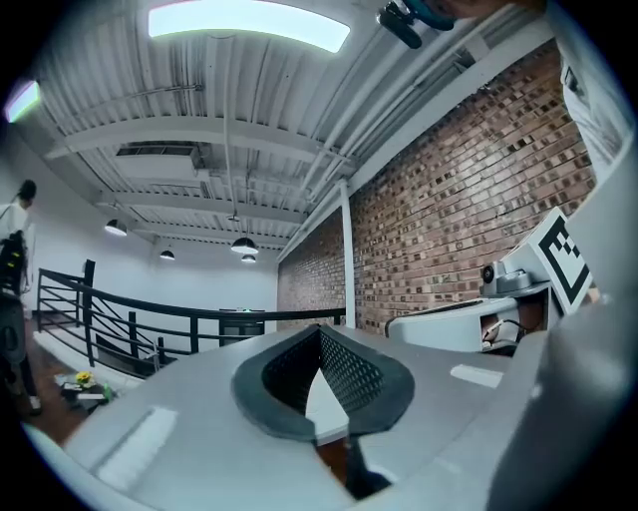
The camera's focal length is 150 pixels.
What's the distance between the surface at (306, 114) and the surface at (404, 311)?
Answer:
Measured point to point, the surface at (306, 114) and the surface at (404, 311) are 2.26 m apart.
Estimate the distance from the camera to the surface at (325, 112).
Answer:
Measured from the camera, the surface at (325, 112) is 1.35 m away.
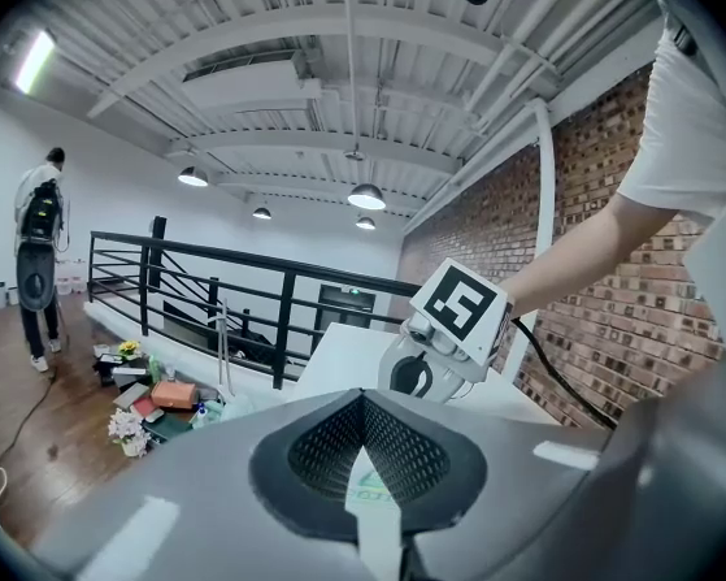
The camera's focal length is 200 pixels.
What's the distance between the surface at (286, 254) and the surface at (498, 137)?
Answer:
Measured point to point, the surface at (286, 254) and the surface at (498, 137) are 5.68 m apart.
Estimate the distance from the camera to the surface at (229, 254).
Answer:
Measured from the camera, the surface at (229, 254) is 1.15 m away.
